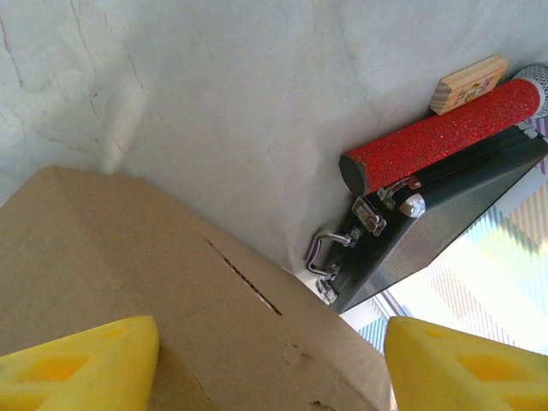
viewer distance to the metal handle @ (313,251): 418 millimetres
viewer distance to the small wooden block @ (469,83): 267 millimetres
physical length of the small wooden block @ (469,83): 68 millimetres
